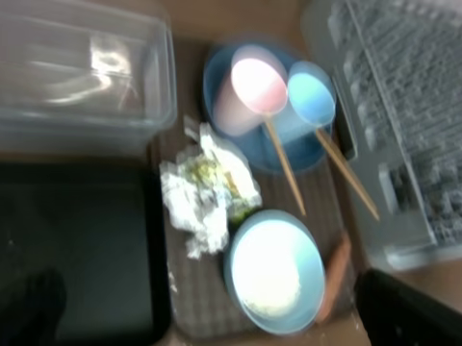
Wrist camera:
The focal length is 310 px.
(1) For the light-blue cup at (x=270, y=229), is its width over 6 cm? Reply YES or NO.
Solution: YES
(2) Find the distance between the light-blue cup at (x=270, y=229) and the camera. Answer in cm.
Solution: 37.4
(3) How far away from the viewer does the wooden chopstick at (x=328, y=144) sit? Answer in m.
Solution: 0.428
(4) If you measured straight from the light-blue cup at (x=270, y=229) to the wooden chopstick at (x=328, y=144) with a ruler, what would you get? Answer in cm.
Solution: 14.9
